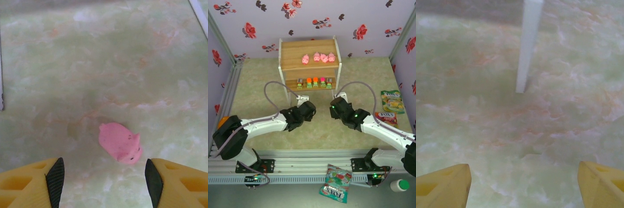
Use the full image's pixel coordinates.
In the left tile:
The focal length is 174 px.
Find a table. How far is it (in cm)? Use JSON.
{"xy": [94, 62], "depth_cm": 21.7}
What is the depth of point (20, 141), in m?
0.18
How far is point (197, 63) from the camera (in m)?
0.22
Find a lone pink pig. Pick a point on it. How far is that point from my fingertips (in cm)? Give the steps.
Where the fingertips would meet: pixel (105, 156), depth: about 9.5 cm
Lone pink pig: pixel (120, 143), depth: about 16.2 cm
Forward = object depth - fingertip depth = 16.2 - 9.5 = 6.7 cm
Right of the fingertips: about 1.5 cm
Down from the fingertips: about 0.9 cm
Straight-line distance = sqrt(forward^2 + right^2 + down^2) = sqrt(6.7^2 + 1.5^2 + 0.9^2) = 6.9 cm
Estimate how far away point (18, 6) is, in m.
0.24
